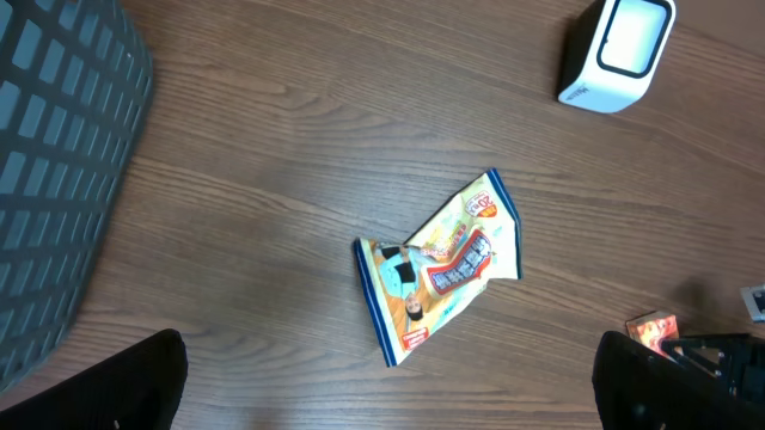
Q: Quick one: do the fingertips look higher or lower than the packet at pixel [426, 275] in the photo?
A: lower
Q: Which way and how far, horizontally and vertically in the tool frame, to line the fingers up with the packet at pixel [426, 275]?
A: 0.045m right and 0.168m down
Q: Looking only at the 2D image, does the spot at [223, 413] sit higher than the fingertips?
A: no
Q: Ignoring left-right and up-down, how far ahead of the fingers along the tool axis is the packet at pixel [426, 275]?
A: 0.275m
